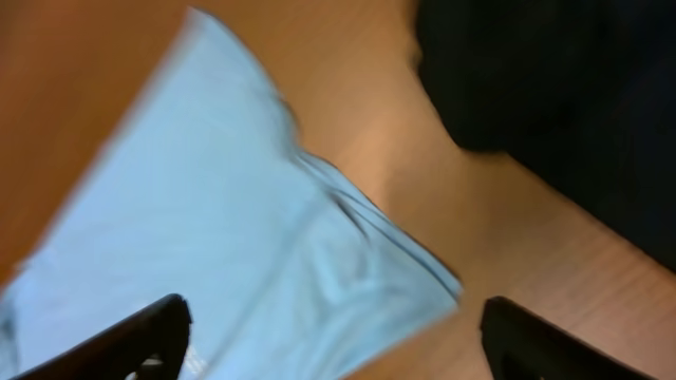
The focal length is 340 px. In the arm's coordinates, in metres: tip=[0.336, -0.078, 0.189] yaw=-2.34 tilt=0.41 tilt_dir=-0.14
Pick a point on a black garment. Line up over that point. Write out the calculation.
Black garment: at (547, 72)
Where the gripper would land: (395, 209)
Error right in the picture ≈ 0.094 m
Error up in the picture ≈ 0.097 m
Picture right, in the arm's axes = (cos(yaw), sin(yaw)) = (cos(-2.34), sin(-2.34)) = (-0.696, -0.718)
Picture up, in the arm's axes = (-sin(yaw), cos(yaw)) = (0.718, -0.696)
Move = error right × picture right + error up × picture up = 0.094 × (-0.696, -0.718) + 0.097 × (0.718, -0.696) = (0.004, -0.135) m
Goal = tip + move = (0.336, -0.078) + (0.004, -0.135) = (0.340, -0.213) m
Length of the move = √(0.004² + (-0.135)²) = 0.135 m
Lined up before the move (within 0.02 m)? 0.135 ≥ 0.02, so no
